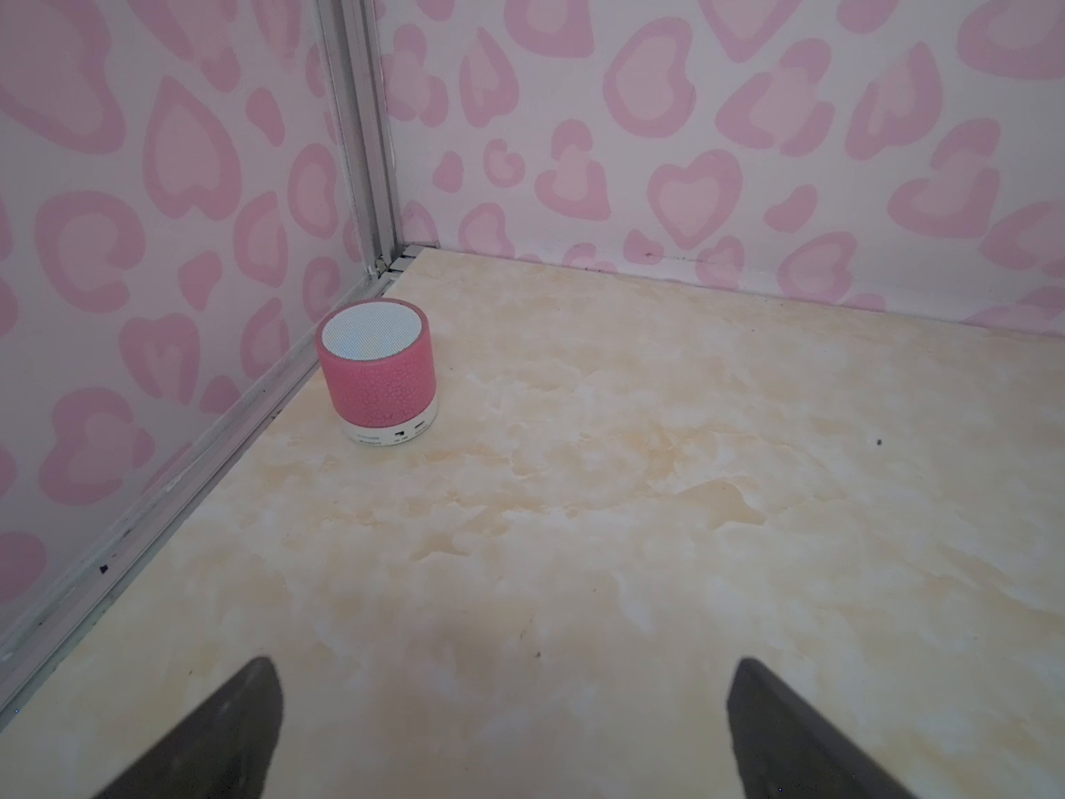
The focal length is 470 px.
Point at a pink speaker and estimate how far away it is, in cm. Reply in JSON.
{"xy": [375, 350], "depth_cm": 24.2}
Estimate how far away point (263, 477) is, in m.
0.257
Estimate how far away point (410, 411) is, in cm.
26.2
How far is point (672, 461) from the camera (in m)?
0.264
